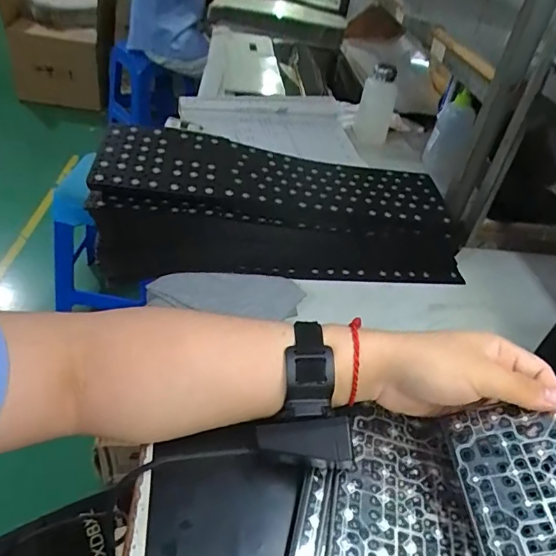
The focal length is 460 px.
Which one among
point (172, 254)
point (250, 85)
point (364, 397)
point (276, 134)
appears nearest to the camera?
point (364, 397)

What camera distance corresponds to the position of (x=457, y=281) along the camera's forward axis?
60.0cm

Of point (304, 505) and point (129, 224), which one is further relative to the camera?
point (129, 224)

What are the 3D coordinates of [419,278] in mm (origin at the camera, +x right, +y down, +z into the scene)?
(179, 0, 587)

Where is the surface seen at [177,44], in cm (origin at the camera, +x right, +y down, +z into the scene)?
(-47.6, -110.2, 218.9)

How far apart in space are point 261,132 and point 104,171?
43.6 cm

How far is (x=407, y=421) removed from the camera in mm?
386

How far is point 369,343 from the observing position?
352mm

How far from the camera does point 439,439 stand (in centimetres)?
37.7

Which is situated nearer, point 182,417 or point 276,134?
point 182,417

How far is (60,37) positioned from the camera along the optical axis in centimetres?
180.9

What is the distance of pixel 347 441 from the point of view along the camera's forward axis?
1.093 ft

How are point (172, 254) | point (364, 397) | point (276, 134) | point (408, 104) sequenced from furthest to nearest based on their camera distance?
point (408, 104) → point (276, 134) → point (172, 254) → point (364, 397)

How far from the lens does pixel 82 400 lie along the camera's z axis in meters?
0.333

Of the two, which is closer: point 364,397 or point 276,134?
point 364,397

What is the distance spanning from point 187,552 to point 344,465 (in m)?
0.121

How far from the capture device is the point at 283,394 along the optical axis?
0.347 metres

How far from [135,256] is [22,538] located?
32.6 cm

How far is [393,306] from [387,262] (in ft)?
0.217

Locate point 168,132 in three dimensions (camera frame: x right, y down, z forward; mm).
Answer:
(-142, -190, 602)

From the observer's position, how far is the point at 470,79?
0.639 metres

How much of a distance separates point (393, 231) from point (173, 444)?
0.368 m

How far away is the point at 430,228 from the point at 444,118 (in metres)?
0.331
